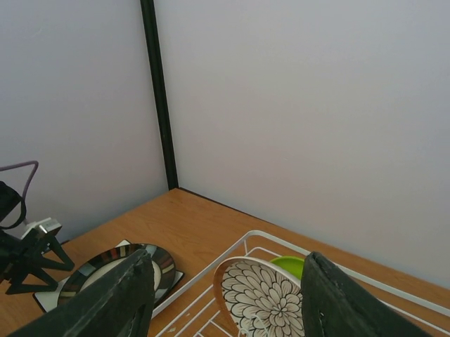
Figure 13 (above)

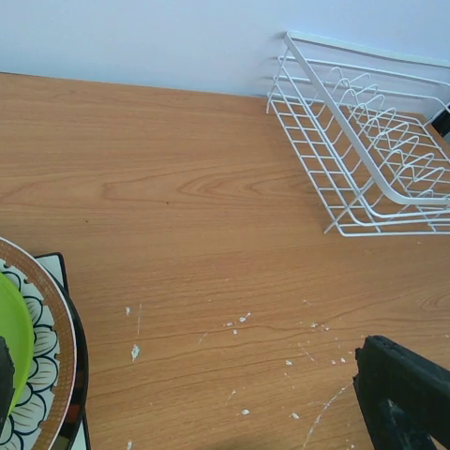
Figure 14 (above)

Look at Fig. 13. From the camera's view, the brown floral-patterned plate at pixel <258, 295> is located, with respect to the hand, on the right.
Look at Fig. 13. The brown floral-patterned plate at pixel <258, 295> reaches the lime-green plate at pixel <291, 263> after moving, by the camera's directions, 5.7 centimeters right, 3.3 centimeters up and 3.7 centimeters forward.
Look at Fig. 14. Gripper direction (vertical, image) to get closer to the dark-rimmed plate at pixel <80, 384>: down.
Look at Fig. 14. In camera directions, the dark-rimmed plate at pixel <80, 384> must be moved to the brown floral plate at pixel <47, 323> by 2.7 centimeters left, 4.1 centimeters up and 1.0 centimeters forward.
